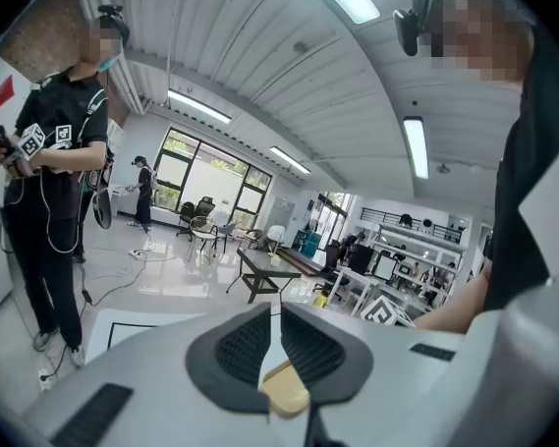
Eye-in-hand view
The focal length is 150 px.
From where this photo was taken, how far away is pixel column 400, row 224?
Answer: 282.5 centimeters
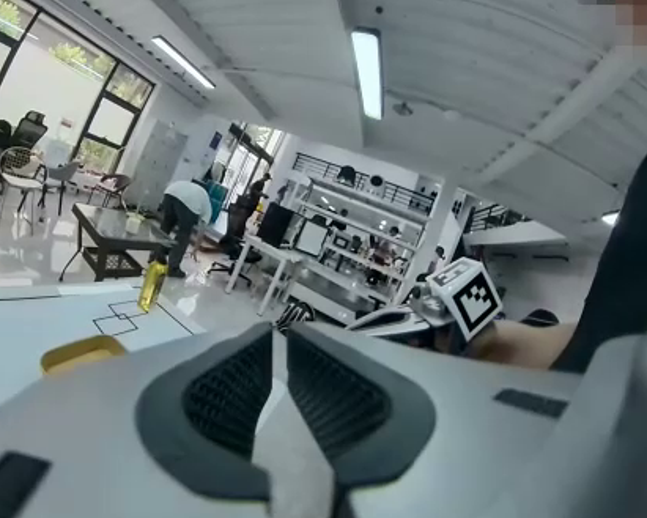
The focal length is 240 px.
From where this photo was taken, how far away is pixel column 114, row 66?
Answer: 222.3 centimeters
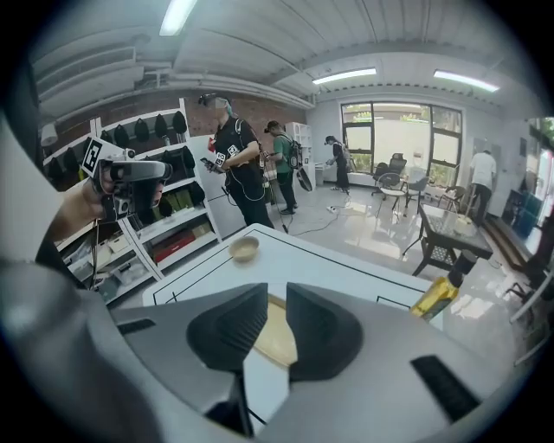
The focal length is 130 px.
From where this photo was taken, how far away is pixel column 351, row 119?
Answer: 307.0 centimeters
